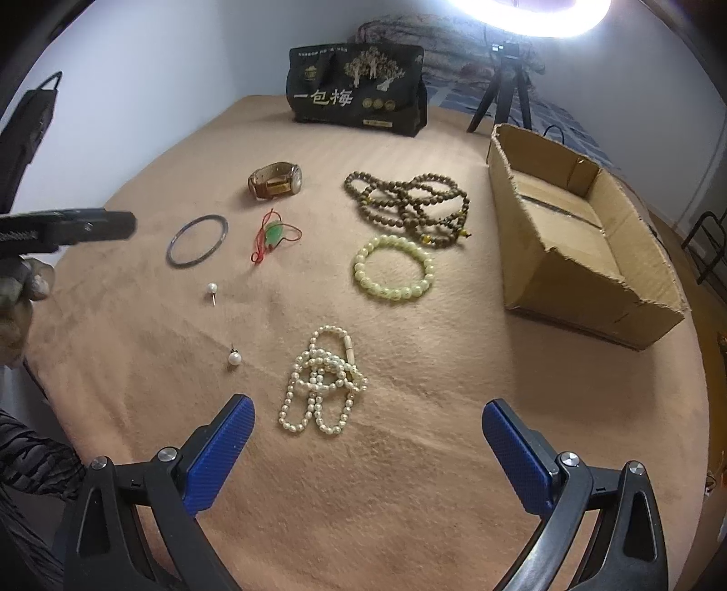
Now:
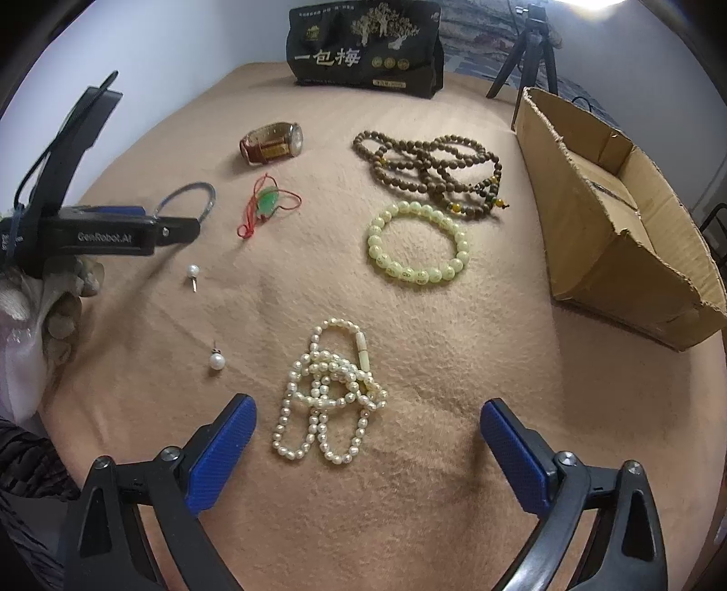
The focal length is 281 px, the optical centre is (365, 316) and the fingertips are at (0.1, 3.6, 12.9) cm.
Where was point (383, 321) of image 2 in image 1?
[365, 328]
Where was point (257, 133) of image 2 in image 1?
[263, 171]
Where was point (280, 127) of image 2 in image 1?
[282, 167]
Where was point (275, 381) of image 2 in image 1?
[281, 372]
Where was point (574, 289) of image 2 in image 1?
[520, 299]
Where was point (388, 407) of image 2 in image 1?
[368, 391]
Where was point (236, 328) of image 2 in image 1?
[249, 334]
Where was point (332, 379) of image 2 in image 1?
[325, 370]
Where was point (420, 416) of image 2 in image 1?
[394, 398]
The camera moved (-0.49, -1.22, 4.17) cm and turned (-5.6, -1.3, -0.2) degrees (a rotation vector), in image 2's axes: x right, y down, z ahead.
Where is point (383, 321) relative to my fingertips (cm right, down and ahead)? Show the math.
Match in image 1: (365, 328)
Lens distortion: small
Without the rotation = (365, 328) rotated by (5.6, 1.3, 0.2) degrees = (371, 301)
Parallax in y = 301 - 321 = -20 px
Pixels from centre = 301 - 316 = -15 px
Depth = (focal length * move down - pixels from centre * move ahead) / parallax = (281 * (-1.22) - (-15) * 4.17) / (-20) = (-342.82 - (-62.55)) / (-20) = -280.27 / (-20) = 14.0 cm
Right of the camera = (x - centre x) * depth / focal length = (383 - 365) * 14.0 / 281 = 0.9 cm
Down from the camera = (y - centre y) * depth / focal length = (321 - 316) * 14.0 / 281 = 0.2 cm
From the fingertips = (right, down, depth) - fingertips = (0.9, 0.2, 14.0) - (0.1, 3.6, 12.9) = (0.8, -3.4, 1.1) cm
Between the fingers? no
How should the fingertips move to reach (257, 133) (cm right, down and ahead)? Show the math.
Match in image 1: (263, 171)
Lens distortion: too large to triangulate
Depth: about 21.3 cm
Right of the camera: about -10.4 cm
Down from the camera: about -17.6 cm
From the fingertips = (right, down, depth) - fingertips = (-10.4, -17.6, 21.3) - (0.1, 3.6, 12.9) = (-10.5, -21.2, 8.4) cm
Between the fingers? no
